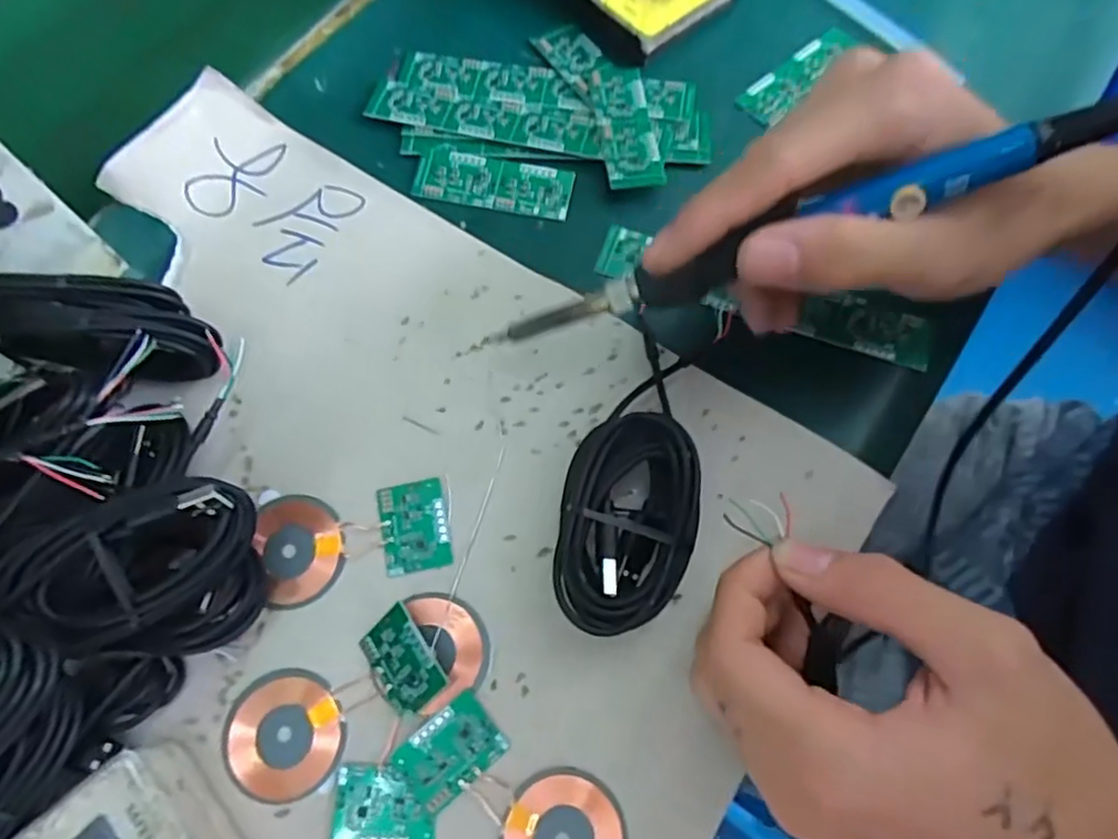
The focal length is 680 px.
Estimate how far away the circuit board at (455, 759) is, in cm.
23.2
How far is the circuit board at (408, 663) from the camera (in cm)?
23.6
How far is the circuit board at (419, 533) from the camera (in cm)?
25.9
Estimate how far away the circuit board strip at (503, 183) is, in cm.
31.4
